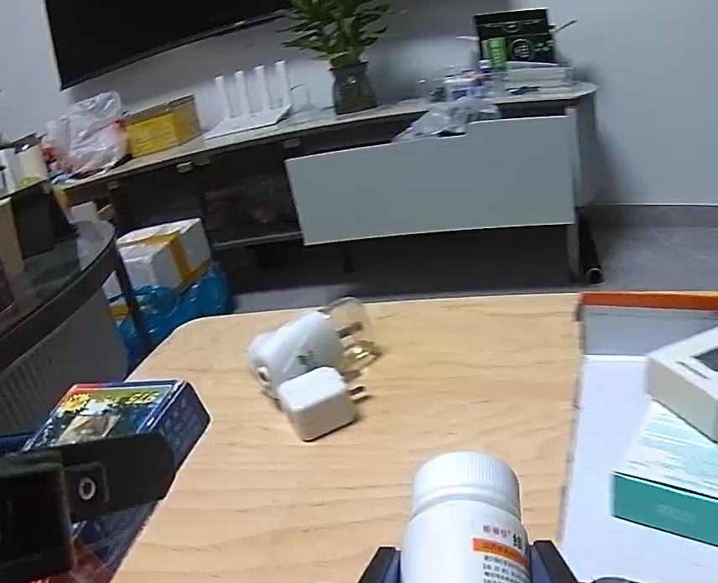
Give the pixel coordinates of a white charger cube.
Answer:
(317, 407)

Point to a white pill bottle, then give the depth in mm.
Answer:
(468, 569), 109 mm

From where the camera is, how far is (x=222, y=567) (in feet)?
0.99

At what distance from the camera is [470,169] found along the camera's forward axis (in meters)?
1.25

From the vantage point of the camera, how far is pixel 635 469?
25.8 cm

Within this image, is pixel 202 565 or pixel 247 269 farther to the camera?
pixel 247 269

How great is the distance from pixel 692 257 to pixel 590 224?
13.43 inches

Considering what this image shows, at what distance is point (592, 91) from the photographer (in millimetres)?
1311

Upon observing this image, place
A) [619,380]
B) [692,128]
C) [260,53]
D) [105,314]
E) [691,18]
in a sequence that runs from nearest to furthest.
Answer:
[619,380]
[105,314]
[691,18]
[692,128]
[260,53]

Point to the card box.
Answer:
(119, 419)

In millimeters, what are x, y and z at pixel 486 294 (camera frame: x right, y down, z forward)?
(293, 3, 1434)

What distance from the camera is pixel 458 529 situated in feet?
0.39

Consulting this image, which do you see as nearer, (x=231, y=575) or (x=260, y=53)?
(x=231, y=575)

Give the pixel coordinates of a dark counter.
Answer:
(5, 327)

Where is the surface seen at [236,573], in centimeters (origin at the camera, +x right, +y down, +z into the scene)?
(-6.8, 14.2, 29.7)

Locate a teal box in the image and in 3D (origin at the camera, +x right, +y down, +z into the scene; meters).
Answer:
[694, 486], at (0.147, 0.083, 0.237)

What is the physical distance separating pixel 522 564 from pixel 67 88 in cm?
216.5

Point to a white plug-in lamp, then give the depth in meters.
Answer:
[298,351], 0.422 meters

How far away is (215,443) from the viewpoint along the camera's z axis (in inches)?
16.44

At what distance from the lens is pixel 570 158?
1.20 meters

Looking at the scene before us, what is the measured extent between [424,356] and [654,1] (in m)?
1.41

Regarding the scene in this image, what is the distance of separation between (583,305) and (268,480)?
0.765 feet

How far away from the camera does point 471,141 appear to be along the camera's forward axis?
48.28 inches
